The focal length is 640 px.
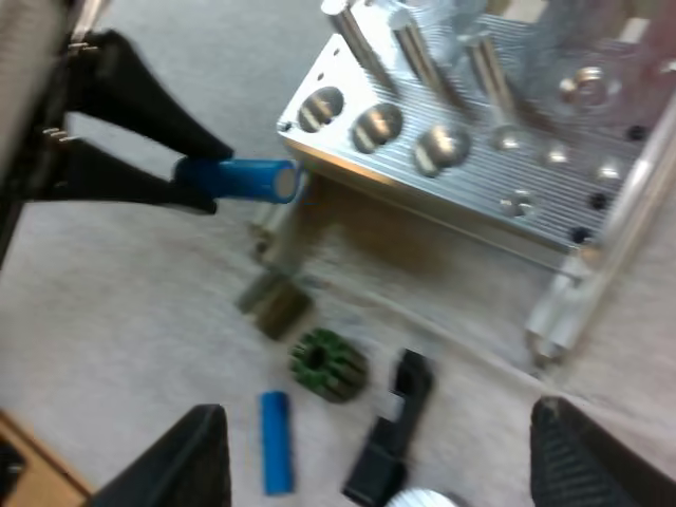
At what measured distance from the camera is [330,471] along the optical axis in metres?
0.41

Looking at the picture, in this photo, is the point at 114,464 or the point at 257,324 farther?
the point at 114,464

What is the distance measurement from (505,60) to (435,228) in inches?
4.61

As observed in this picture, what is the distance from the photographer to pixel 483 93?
1.342ft

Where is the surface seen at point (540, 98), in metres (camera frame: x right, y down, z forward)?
(0.117, -0.099, 0.390)

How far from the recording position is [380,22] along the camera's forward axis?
0.46m

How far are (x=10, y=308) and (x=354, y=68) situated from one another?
0.39m

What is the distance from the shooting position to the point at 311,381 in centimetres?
39.7

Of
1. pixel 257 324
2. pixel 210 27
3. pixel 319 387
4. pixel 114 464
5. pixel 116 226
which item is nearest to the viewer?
pixel 319 387

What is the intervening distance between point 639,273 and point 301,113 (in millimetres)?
247

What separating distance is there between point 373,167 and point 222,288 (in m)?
0.16

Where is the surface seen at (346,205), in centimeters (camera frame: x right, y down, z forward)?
(0.1, -4.4, 48.3)

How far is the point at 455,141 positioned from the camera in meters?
0.40

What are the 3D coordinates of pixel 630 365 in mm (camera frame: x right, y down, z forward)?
(159, 57, 363)

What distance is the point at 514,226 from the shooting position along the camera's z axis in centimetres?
36.3

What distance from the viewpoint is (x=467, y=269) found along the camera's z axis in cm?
42.4

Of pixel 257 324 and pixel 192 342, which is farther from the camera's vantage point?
pixel 192 342

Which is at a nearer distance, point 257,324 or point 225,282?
point 257,324

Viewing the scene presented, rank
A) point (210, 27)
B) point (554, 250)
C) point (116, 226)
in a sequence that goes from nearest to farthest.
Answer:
point (554, 250) < point (116, 226) < point (210, 27)

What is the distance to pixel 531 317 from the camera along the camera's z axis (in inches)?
14.95

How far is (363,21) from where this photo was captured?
47.1 centimetres

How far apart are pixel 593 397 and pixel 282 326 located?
0.675 ft

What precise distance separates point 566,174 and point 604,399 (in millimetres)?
128
